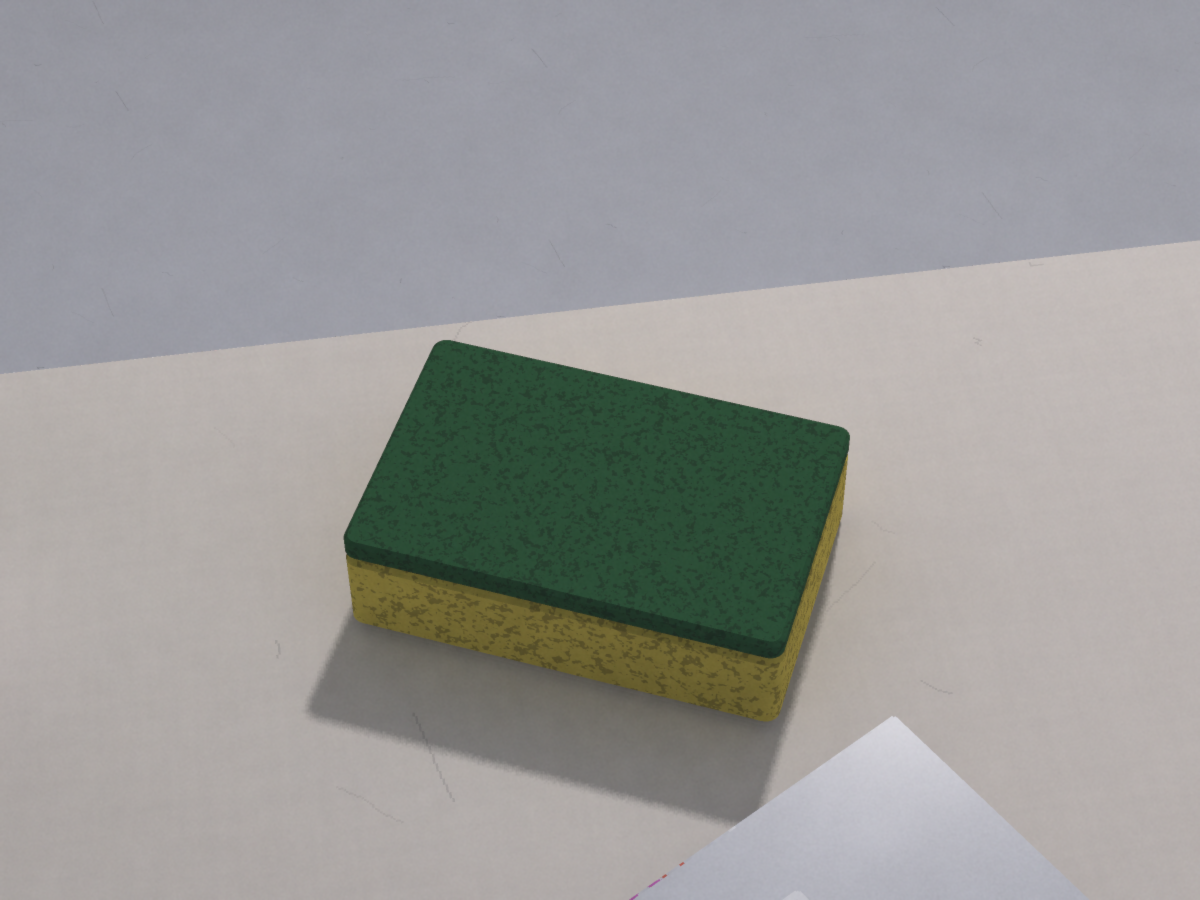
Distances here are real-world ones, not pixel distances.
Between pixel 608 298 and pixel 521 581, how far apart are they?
3.415 feet

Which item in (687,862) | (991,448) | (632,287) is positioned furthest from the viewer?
(632,287)

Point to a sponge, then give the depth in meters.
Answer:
(600, 528), 0.596 meters

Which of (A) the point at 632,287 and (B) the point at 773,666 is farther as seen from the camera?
(A) the point at 632,287

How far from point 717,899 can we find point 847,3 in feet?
4.338

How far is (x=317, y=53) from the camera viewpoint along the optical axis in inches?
69.80

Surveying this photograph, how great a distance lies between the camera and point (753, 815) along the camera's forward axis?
568 millimetres

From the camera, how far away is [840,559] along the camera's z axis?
0.629 m

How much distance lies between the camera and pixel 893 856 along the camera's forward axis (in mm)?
561

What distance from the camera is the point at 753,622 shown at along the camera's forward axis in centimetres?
57.8

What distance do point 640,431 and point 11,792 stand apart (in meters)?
0.167

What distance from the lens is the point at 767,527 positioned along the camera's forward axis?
59.5cm

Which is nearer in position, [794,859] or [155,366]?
[794,859]

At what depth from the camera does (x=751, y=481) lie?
0.605 m

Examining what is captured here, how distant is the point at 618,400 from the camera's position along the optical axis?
0.621m

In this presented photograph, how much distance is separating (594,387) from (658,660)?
2.87 inches

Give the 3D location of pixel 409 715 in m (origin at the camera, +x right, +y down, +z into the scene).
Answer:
(-0.044, 0.062, 0.600)

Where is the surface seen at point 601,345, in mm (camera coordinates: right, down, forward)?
(0, -27, 676)
